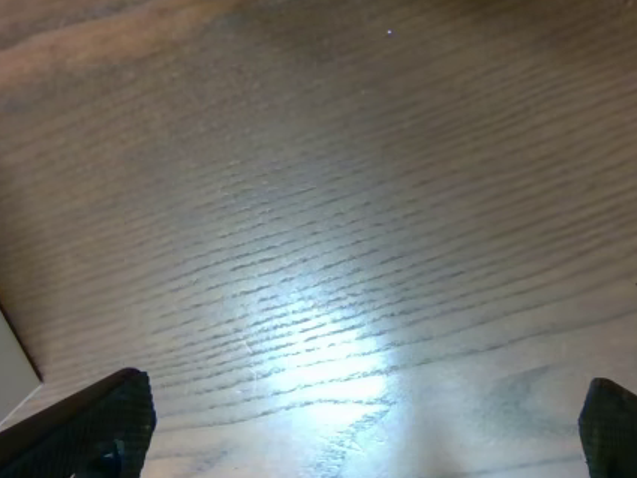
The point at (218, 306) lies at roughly 22 centimeters from the camera.
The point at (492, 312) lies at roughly 21 centimeters from the camera.
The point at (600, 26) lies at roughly 17 centimeters from the camera.
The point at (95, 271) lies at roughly 22 centimeters from the camera.
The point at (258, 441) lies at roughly 24 centimeters from the camera.
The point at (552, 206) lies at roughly 19 centimeters from the camera.
